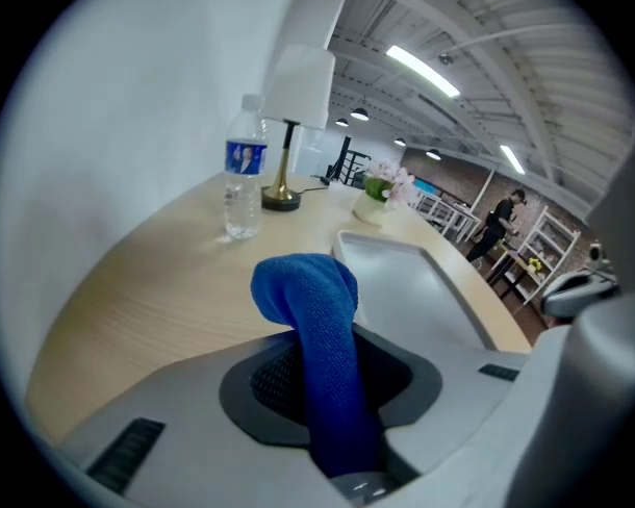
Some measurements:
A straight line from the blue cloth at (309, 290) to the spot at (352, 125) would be 6.3 metres long.
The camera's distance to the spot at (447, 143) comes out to 3.8 metres.
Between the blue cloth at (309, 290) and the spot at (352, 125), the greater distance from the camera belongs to the spot at (352, 125).
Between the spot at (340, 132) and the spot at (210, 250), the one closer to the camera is the spot at (210, 250).
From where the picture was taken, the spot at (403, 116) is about 3.7 metres away.
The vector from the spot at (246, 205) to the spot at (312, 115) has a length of 0.2 metres.
